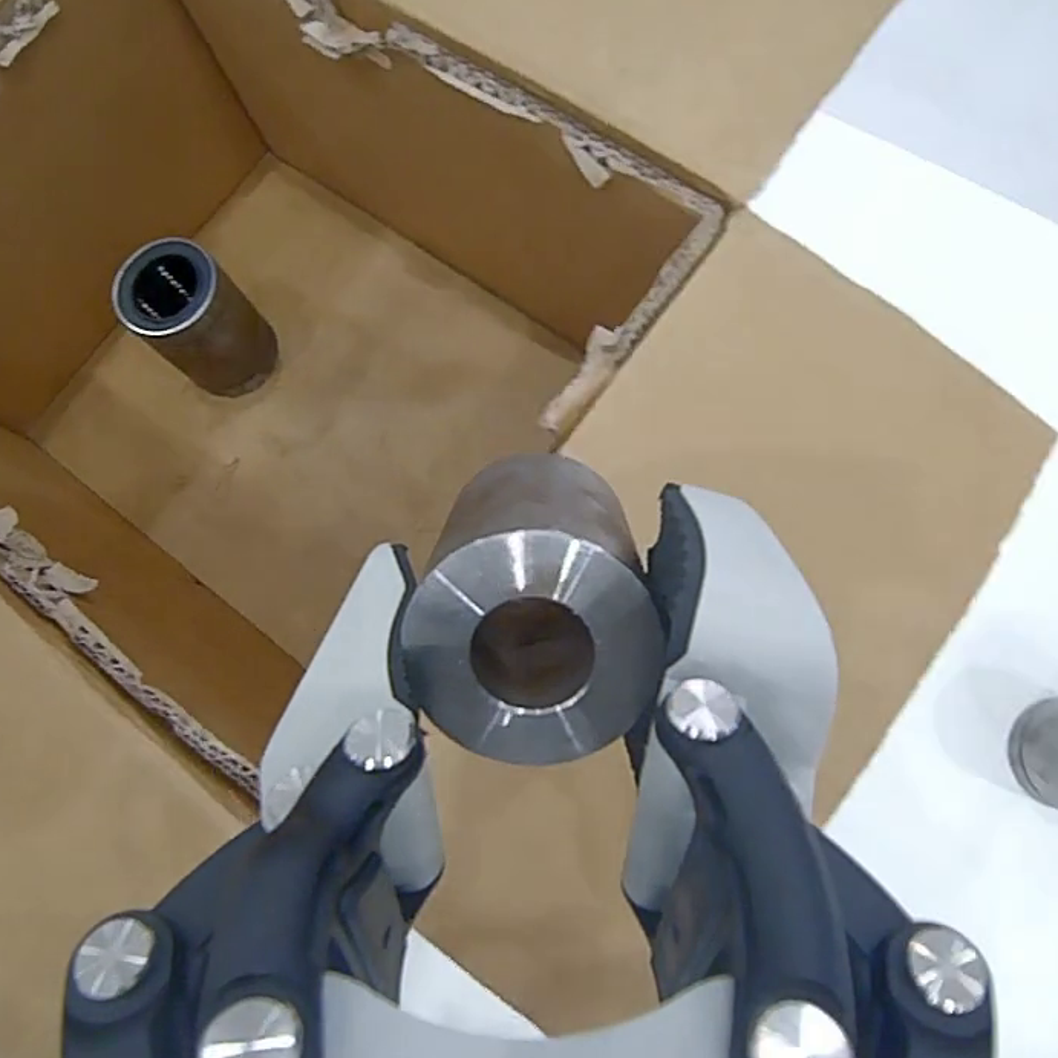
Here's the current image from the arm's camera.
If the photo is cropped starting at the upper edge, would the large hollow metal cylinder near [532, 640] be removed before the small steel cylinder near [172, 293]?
no
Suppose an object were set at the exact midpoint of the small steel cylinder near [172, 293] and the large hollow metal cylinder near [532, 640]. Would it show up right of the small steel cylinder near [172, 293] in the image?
yes
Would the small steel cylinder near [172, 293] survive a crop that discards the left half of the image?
no
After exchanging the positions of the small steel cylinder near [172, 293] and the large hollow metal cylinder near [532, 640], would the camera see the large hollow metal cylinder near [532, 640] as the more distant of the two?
yes
